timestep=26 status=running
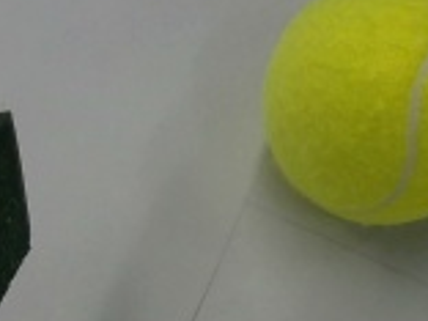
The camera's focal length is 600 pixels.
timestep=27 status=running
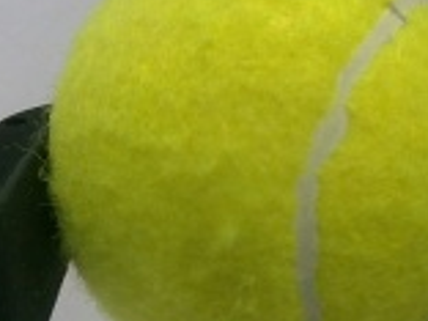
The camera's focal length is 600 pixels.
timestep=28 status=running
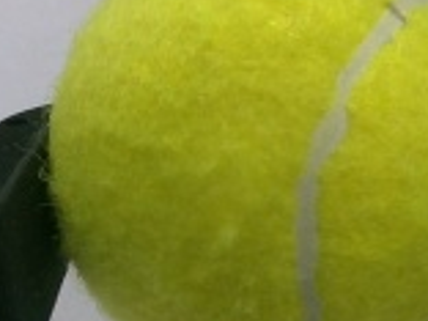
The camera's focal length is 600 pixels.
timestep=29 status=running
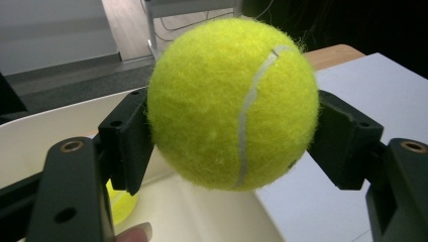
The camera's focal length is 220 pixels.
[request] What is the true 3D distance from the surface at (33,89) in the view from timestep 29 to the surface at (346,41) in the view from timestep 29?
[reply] My estimate is 1.98 meters.
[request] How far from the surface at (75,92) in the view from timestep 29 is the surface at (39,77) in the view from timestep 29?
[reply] Somewhere around 0.28 meters.
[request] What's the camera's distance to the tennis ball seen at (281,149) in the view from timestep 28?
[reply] It's about 0.06 meters away.
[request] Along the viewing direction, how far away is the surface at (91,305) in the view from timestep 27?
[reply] 0.19 meters from the camera.
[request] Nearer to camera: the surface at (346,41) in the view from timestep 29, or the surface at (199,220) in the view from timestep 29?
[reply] It's the surface at (199,220) in the view from timestep 29.
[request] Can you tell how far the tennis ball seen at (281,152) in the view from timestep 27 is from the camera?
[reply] Maybe 0.06 meters.
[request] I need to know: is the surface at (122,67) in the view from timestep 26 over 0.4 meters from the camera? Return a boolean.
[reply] false
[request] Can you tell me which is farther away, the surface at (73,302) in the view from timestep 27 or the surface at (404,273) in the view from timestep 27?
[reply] I think the surface at (73,302) in the view from timestep 27.
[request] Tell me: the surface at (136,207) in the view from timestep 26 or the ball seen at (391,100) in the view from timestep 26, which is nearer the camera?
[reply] It's the ball seen at (391,100) in the view from timestep 26.
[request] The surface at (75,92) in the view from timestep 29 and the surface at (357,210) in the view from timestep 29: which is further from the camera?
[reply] I'd go with the surface at (75,92) in the view from timestep 29.
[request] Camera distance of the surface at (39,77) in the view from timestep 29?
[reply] Looks like 1.43 meters.
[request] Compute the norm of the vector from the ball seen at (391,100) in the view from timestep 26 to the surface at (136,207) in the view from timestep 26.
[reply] 0.08 meters or so.
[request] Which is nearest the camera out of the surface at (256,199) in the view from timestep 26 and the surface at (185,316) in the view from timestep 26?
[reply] The surface at (185,316) in the view from timestep 26 is nearer.
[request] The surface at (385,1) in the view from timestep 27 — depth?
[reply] 0.06 meters.
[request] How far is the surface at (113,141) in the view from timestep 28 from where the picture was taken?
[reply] Looks like 0.06 meters.
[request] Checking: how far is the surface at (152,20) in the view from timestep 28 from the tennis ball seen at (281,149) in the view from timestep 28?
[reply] About 0.02 meters.
